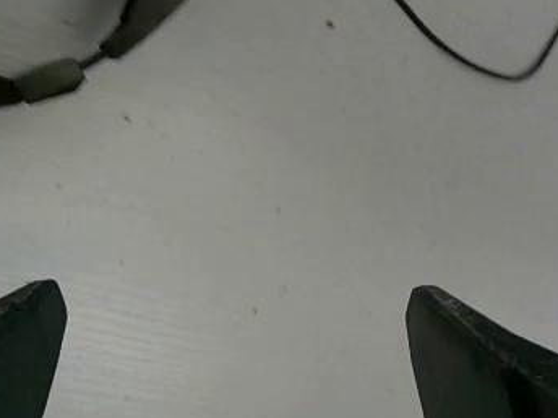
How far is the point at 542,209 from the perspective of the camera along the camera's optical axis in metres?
0.46

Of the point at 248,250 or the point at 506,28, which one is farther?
the point at 506,28

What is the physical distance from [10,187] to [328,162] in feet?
0.55

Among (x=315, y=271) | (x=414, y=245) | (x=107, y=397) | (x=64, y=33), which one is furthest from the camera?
(x=414, y=245)

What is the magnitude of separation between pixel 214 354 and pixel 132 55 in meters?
0.16

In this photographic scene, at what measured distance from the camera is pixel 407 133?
0.39 metres

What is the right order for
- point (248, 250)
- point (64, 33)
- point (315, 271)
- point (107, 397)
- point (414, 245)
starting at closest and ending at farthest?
point (64, 33)
point (107, 397)
point (248, 250)
point (315, 271)
point (414, 245)

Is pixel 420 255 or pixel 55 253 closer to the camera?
pixel 55 253

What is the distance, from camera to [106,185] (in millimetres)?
291

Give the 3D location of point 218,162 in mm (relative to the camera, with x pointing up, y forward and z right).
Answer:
(23, 320, -31)

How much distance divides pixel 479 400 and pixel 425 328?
0.110 feet

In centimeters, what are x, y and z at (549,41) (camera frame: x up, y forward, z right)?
(11.5, 44.3, 18.5)

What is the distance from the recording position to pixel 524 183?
0.45 metres

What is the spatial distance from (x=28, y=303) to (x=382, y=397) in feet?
1.03

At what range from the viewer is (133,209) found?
300 millimetres

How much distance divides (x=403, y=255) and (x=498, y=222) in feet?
0.29

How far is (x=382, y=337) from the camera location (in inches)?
15.59

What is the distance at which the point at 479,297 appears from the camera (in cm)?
44.1

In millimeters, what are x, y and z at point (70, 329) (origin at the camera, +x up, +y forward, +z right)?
(-56, 291, -97)

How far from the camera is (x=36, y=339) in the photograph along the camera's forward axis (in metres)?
0.13

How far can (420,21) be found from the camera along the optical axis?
378mm

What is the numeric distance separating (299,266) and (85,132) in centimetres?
13.9

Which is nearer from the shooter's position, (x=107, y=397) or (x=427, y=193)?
(x=107, y=397)
